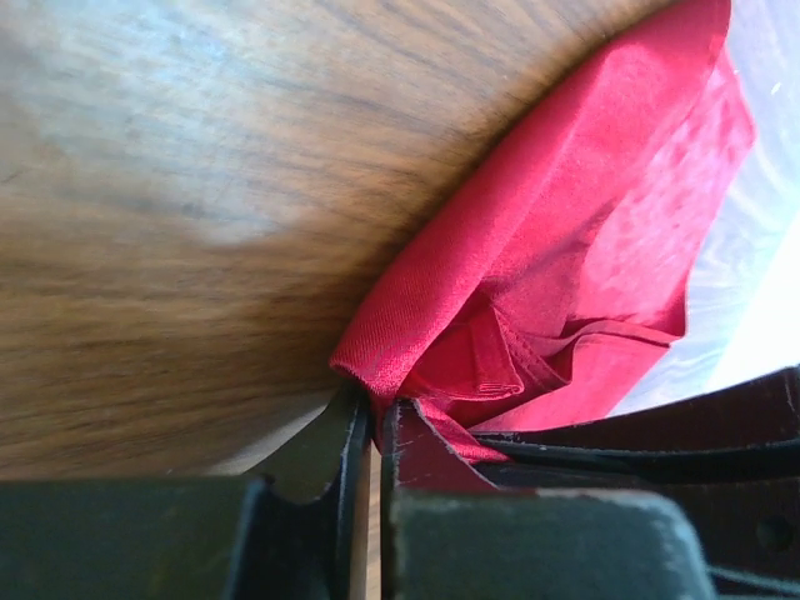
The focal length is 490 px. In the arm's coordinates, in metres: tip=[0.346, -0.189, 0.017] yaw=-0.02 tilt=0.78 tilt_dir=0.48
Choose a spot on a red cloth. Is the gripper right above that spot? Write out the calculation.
Red cloth: pixel (534, 300)
Spot straight below the gripper: (369, 375)
Offset right in the image ≈ 0.085 m
Offset up in the image ≈ -0.003 m
Image right, in the arm's axes = (cos(yaw), sin(yaw)) = (cos(-0.02), sin(-0.02)) = (1.000, -0.020)
Image up, in the arm's axes = (-sin(yaw), cos(yaw)) = (0.020, 1.000)
Move = offset right * image right + offset up * image up = 0.085 * (1.000, -0.020) + (-0.003) * (0.020, 1.000) = (0.085, -0.005) m
Target = tip + move = (0.346, -0.189) + (0.085, -0.005) = (0.431, -0.194) m
Length of the move = sqrt(0.085^2 + (-0.005)^2) = 0.085 m
Lined up (within 0.02 m)? 0.085 >= 0.02, so no
